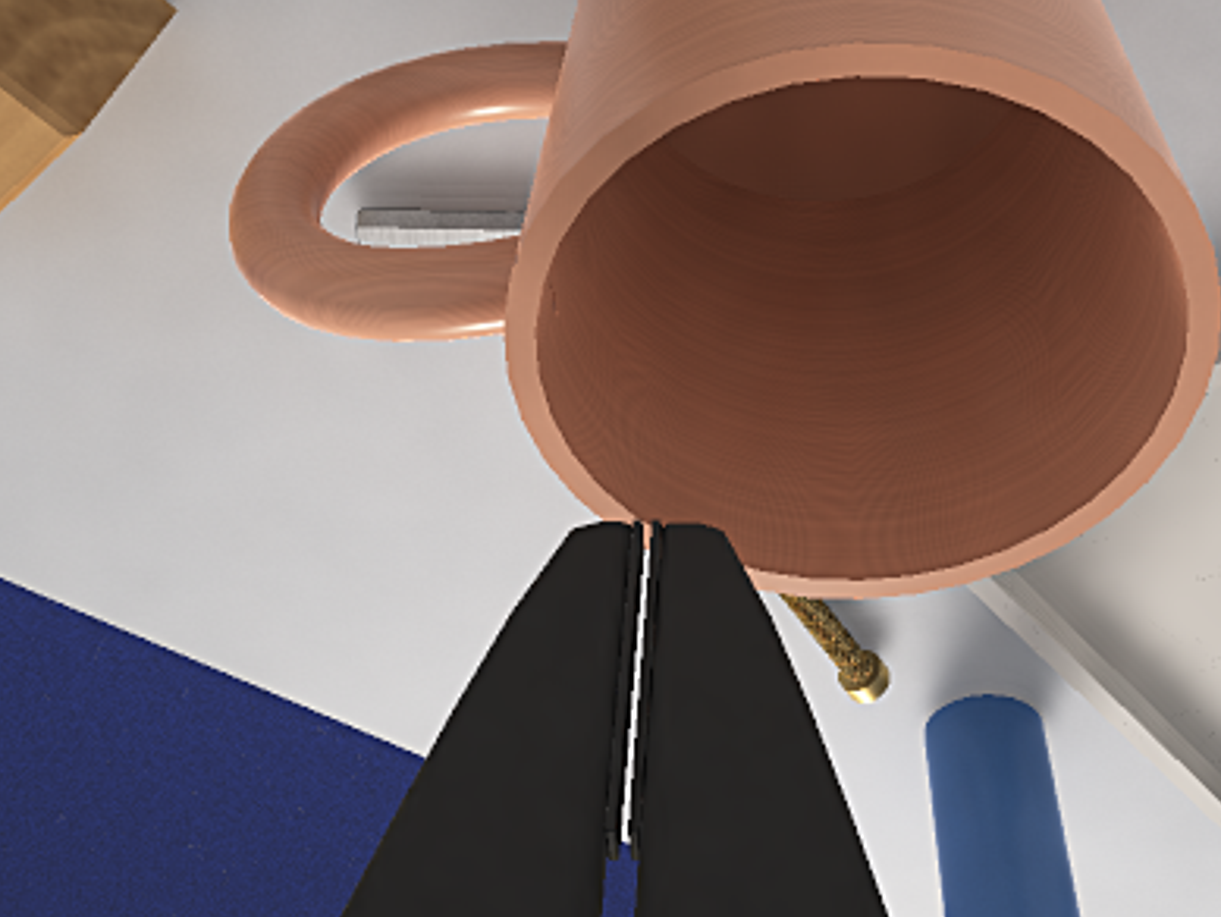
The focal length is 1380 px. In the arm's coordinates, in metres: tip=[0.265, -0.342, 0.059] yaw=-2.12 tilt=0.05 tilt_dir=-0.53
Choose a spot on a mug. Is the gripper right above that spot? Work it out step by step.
Mug: pixel (805, 240)
Going straight down, the gripper lands at: (686, 92)
Error right in the picture ≈ 0.017 m
Error up in the picture ≈ -0.019 m
Picture right, in the arm's axes = (cos(yaw), sin(yaw)) = (cos(-2.12), sin(-2.12)) = (-0.522, -0.853)
Picture up, in the arm's axes = (-sin(yaw), cos(yaw)) = (0.853, -0.522)
Move = error right · picture right + error up · picture up = 0.017 · (-0.522, -0.853) + (-0.019) · (0.853, -0.522) = (-0.025, -0.005) m
New position = tip + move = (0.265, -0.342) + (-0.025, -0.005) = (0.240, -0.347) m
Distance to move = √((-0.025)² + (-0.005)²) = 0.025 m
Lined up (within 0.02 m)? 0.025 ≥ 0.02, so no
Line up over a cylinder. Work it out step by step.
Cylinder: pixel (1002, 858)
Going straight down, the gripper lands at: (686, 92)
Error right in the picture ≈ 0.055 m
Error up in the picture ≈ -0.142 m
Picture right, in the arm's axes = (cos(yaw), sin(yaw)) = (cos(-2.12), sin(-2.12)) = (-0.522, -0.853)
Picture up, in the arm's axes = (-sin(yaw), cos(yaw)) = (0.853, -0.522)
Move = error right · picture right + error up · picture up = 0.055 · (-0.522, -0.853) + (-0.142) · (0.853, -0.522) = (-0.150, 0.027) m
New position = tip + move = (0.265, -0.342) + (-0.150, 0.027) = (0.115, -0.315) m
Distance to move = √((-0.150)² + 0.027²) = 0.152 m
Lined up to begin with (within 0.02 m)? 0.152 ≥ 0.02, so no
